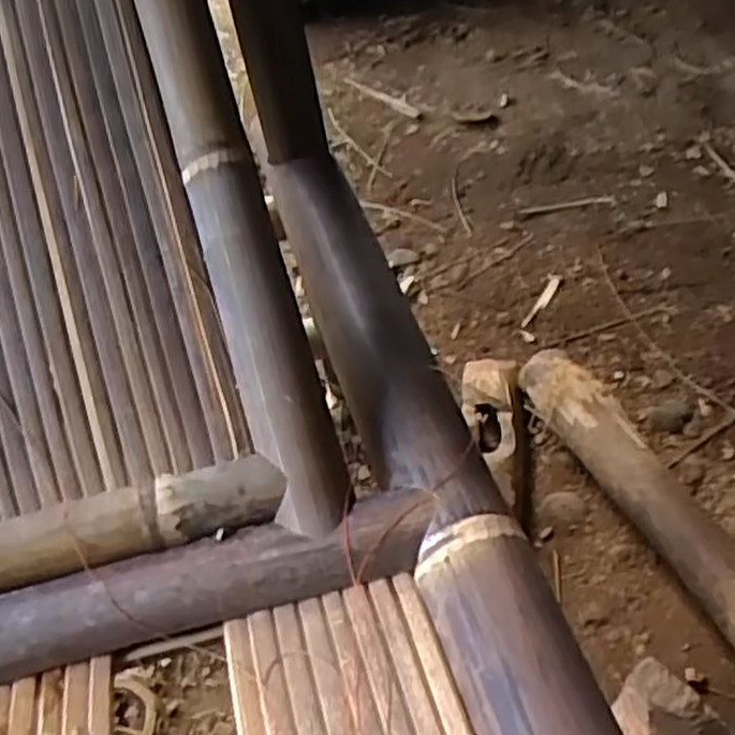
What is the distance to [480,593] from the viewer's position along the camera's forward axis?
444 mm

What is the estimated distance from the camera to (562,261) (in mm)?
1181

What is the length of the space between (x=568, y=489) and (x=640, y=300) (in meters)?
0.338

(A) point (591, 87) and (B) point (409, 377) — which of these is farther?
(A) point (591, 87)

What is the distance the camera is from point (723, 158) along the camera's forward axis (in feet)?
4.259

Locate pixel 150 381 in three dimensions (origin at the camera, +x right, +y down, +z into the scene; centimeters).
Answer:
(-13.4, 1.0, 52.4)

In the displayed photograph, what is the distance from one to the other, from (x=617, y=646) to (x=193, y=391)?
0.489 m

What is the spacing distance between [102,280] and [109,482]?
127 mm

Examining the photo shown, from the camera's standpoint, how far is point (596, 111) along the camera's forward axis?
4.659 ft

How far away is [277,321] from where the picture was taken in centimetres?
52.0

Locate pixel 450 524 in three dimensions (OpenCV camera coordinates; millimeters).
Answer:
(48, 92, 480)

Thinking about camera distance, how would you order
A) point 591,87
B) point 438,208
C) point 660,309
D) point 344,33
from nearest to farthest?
point 660,309 → point 438,208 → point 591,87 → point 344,33

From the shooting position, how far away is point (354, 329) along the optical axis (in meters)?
0.612

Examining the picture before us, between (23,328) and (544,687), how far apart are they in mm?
371

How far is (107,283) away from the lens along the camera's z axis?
533 millimetres

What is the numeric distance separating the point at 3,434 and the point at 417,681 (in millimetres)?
288

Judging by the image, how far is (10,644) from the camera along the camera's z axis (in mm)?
464

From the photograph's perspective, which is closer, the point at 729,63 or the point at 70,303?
the point at 70,303

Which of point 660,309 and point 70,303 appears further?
point 660,309

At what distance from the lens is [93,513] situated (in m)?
0.495

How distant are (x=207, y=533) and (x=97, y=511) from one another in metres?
0.066

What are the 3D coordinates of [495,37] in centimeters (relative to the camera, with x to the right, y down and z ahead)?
(24.5, -62.4, 161.6)

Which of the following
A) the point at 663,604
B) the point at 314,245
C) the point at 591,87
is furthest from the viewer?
the point at 591,87
